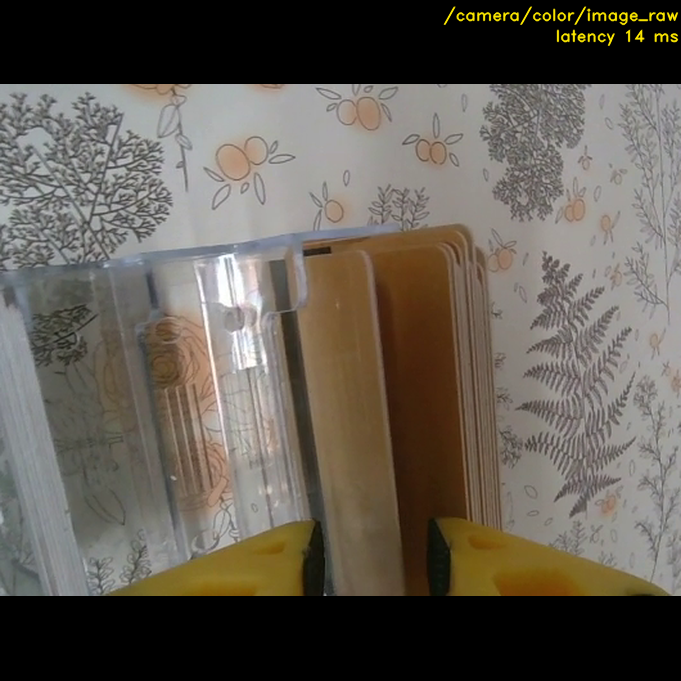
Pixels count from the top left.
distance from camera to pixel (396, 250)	9 centimetres
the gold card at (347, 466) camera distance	11 centimetres
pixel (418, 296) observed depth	9 centimetres
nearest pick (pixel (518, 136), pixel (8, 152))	Pixel (8, 152)
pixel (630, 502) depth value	31 centimetres
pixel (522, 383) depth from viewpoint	26 centimetres
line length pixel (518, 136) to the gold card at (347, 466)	20 centimetres
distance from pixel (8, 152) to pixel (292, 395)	12 centimetres
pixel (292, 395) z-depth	11 centimetres
